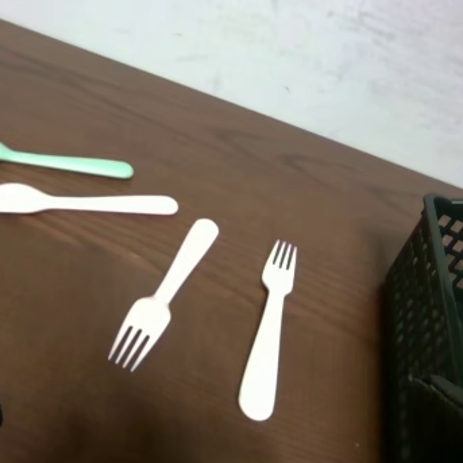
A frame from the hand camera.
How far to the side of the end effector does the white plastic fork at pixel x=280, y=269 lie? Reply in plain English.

Seen from the wrist camera, the white plastic fork at pixel x=280, y=269 is offset from the fingertips by 0.068 m right.

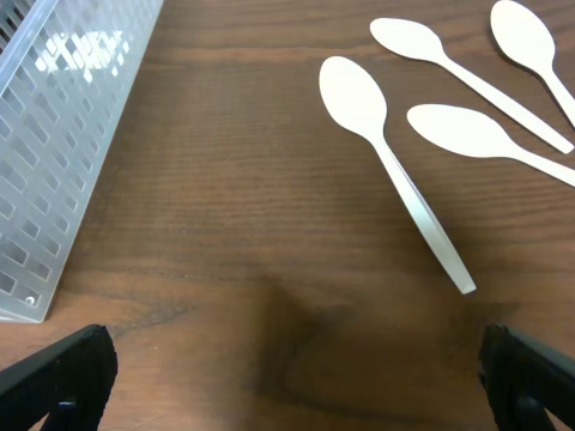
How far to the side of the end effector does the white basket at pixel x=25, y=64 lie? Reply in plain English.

Seen from the wrist camera, the white basket at pixel x=25, y=64 is offset from the fingertips by 0.122 m left.

